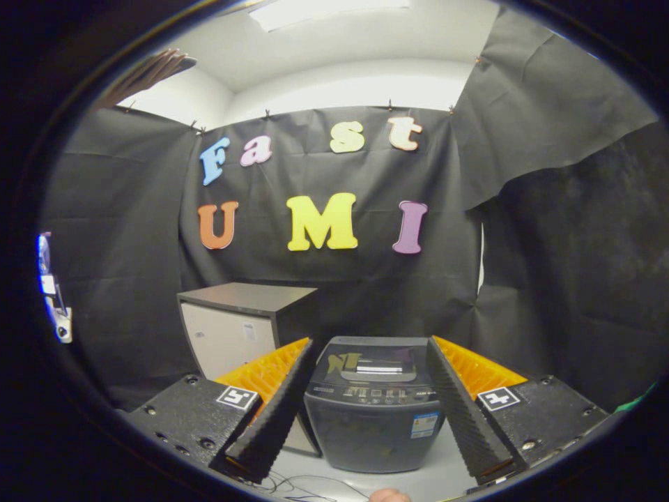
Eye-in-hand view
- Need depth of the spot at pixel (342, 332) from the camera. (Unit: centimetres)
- 113.9 centimetres
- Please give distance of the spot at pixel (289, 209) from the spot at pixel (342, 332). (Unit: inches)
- 31.2 inches
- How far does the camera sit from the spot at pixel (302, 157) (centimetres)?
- 113.3 centimetres
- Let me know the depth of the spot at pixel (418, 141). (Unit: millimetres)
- 1032 millimetres
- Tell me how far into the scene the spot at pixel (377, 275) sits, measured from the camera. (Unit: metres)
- 1.096 metres
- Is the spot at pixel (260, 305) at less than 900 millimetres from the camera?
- yes
